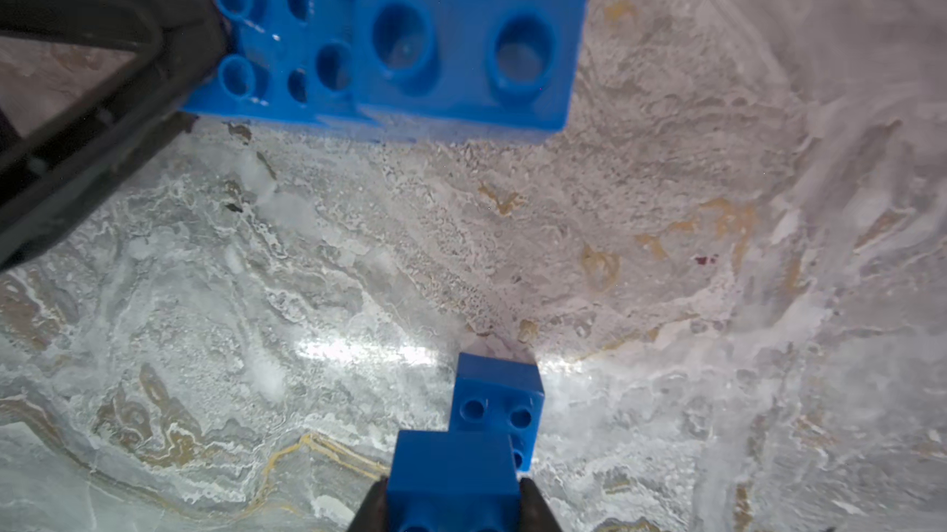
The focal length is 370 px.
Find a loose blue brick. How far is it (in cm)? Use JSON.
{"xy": [495, 407], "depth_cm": 13.1}
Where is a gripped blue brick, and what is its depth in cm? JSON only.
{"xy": [454, 503], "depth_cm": 8.6}
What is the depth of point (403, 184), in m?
0.13
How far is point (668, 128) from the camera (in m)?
0.12
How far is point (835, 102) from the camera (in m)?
0.11
